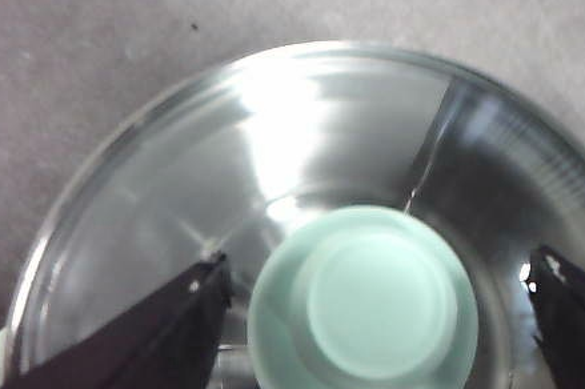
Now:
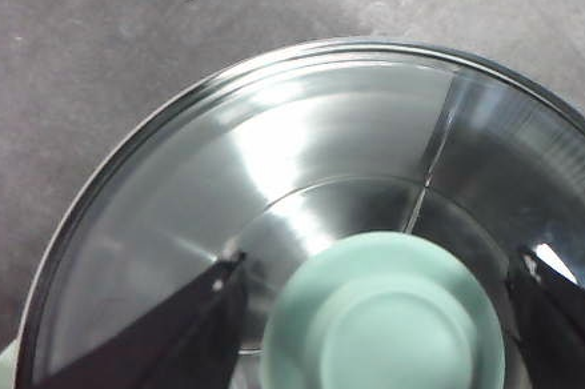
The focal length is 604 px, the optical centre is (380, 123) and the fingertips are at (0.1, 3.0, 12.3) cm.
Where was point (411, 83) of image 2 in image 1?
[407, 89]
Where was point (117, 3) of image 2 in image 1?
[125, 29]
